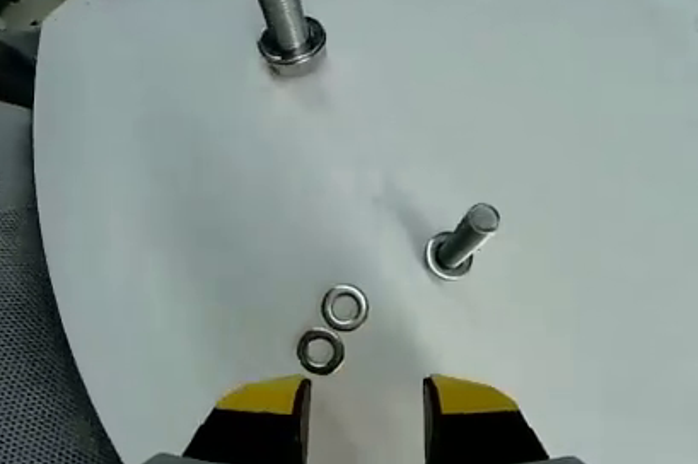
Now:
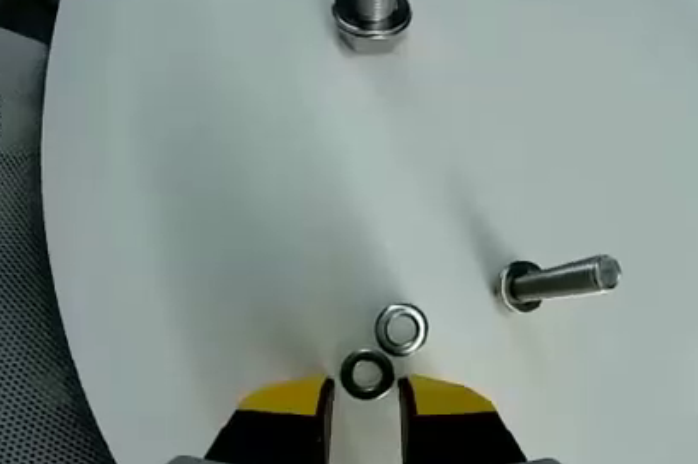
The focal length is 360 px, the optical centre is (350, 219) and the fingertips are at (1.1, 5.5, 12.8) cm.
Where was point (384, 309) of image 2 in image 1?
[327, 292]
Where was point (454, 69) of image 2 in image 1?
[373, 74]
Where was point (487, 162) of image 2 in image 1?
[407, 151]
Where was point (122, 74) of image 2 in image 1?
[96, 127]
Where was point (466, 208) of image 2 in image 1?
[395, 194]
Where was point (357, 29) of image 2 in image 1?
[280, 59]
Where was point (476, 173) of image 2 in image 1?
[398, 161]
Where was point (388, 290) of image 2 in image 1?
[329, 277]
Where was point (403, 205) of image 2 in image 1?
[334, 201]
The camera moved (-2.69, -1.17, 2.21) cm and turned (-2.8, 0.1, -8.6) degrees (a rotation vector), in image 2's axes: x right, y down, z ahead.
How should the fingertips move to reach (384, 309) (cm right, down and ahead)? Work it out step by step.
Same point in image 1: (327, 292)
Lens distortion: small
With the camera's turn undone = (327, 292) rotated by (2.8, -0.1, 8.6) degrees = (317, 270)
Parallax in x = 317 - 384 = -67 px
Pixels from centre = 317 - 350 = -33 px
Depth = (focal length * move right - pixels from centre * move ahead) / parallax = (360 * (-2.69) - (-33) * 2.21) / (-67) = (-968.4 - (-72.93)) / (-67) = -895.47 / (-67) = 13.4 cm
Right of the camera = (x - centre x) * depth / focal length = (384 - 350) * 13.4 / 360 = 1.3 cm
Down from the camera = (y - centre y) * depth / focal length = (309 - 219) * 13.4 / 360 = 3.4 cm
Offset = (right, down, depth) - fingertips = (1.3, 3.4, 13.4) - (1.1, 5.5, 12.8) = (0.2, -2.1, 0.6) cm
Would the fingertips close on that exact spot? no
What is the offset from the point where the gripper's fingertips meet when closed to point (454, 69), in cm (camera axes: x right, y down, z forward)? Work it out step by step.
Same point in image 1: (373, 74)
Lens distortion: too large to triangulate
Estimated depth ~ 15.8 cm
Right of the camera ~ 5.0 cm
Down from the camera ~ -7.3 cm
Offset = (right, down, depth) - fingertips = (5.0, -7.3, 15.8) - (1.1, 5.5, 12.8) = (3.9, -12.8, 3.0) cm
Would the fingertips close on that exact spot? no
